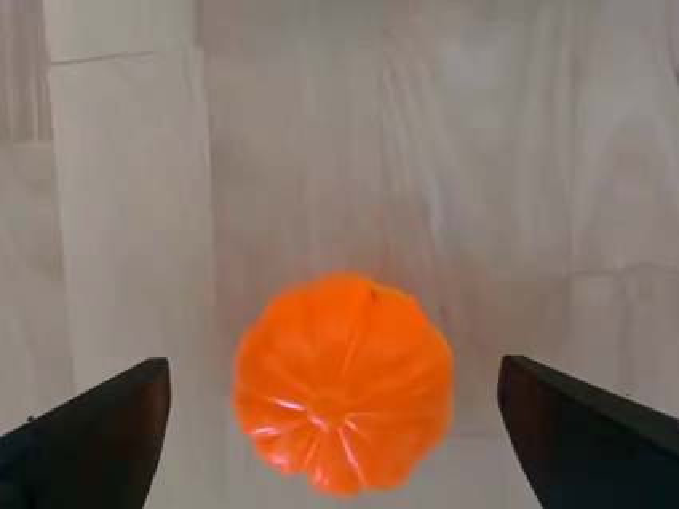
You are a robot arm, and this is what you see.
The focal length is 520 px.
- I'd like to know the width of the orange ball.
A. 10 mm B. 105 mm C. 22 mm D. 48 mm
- D
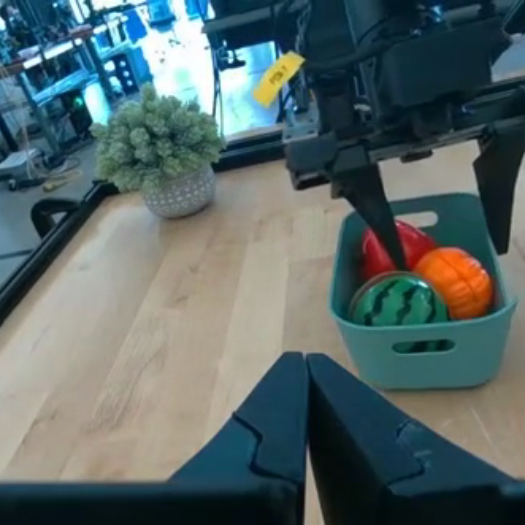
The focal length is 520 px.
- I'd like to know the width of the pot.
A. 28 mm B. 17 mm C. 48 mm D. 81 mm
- C
